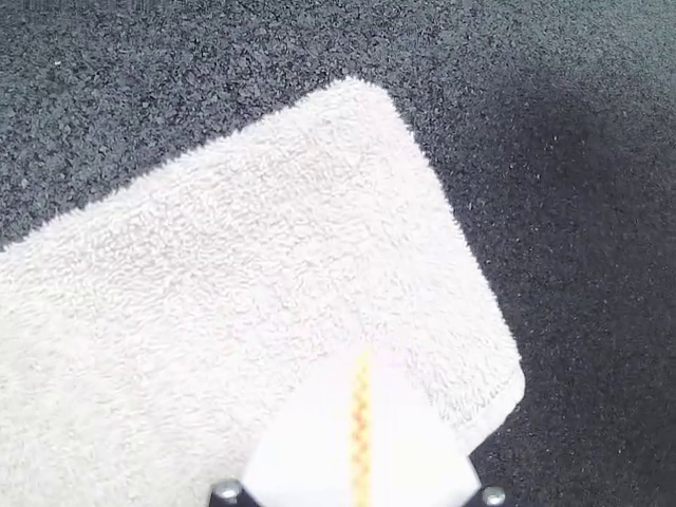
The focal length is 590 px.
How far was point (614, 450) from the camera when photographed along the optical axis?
22.4 cm

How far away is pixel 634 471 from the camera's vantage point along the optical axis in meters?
0.23

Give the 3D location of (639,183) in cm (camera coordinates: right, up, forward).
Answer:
(14.4, 4.3, 27.6)

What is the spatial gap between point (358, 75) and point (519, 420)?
14.6cm

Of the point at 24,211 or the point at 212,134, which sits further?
the point at 212,134

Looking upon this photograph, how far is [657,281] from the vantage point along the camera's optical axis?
262 mm

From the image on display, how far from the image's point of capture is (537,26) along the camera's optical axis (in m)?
0.28

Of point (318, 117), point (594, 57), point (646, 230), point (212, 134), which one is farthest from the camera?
point (594, 57)

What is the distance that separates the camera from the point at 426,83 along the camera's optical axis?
0.755ft

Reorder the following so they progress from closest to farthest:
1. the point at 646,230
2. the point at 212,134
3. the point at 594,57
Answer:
the point at 212,134 < the point at 646,230 < the point at 594,57

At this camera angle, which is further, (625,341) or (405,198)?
(625,341)

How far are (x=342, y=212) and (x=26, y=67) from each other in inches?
5.15

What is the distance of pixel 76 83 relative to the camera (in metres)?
0.17

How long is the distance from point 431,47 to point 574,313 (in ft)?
0.43

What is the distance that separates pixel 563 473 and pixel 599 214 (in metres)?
0.12

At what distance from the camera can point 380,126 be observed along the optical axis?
0.16 meters

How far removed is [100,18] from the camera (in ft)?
0.59

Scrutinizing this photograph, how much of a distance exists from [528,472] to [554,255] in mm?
91

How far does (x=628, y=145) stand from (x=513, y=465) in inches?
7.19

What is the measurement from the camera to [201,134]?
7.27 inches

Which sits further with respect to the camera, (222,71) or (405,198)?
(222,71)

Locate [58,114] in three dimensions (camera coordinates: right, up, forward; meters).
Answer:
(-0.105, 0.050, 0.165)

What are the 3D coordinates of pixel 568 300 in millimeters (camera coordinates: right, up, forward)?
(84, -16, 232)
